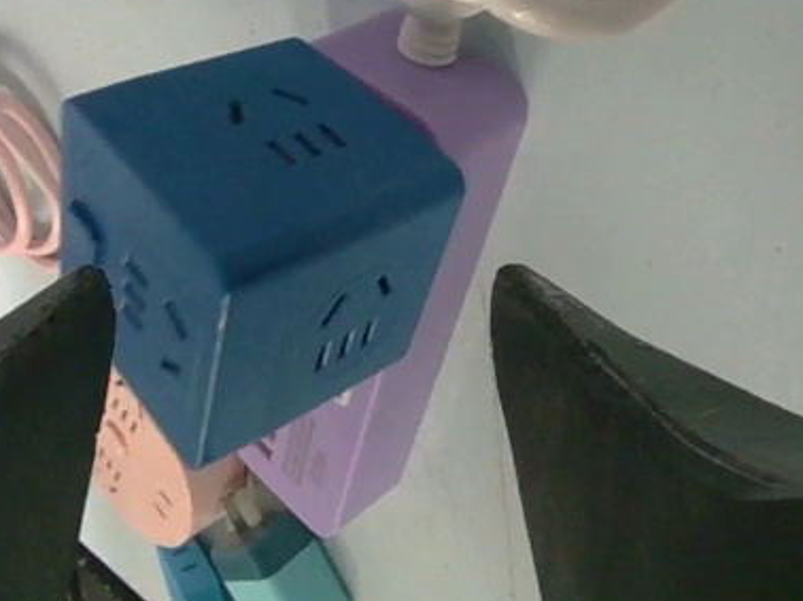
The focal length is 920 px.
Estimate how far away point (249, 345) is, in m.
0.166
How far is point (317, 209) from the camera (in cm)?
16.8
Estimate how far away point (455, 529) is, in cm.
28.4
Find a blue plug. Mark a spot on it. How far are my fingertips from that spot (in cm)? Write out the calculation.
Where the fingertips would meet: pixel (298, 283), depth ≈ 14.9 cm
Blue plug: pixel (260, 192), depth ≈ 16.9 cm
Forward = object depth - fingertip depth = 16.9 - 14.9 = 2.0 cm
Right of the fingertips ≈ -0.7 cm
Down from the fingertips ≈ -1.4 cm
Distance = √(forward² + right² + down²) = √(2.0² + (-0.7)² + (-1.4)²) = 2.5 cm
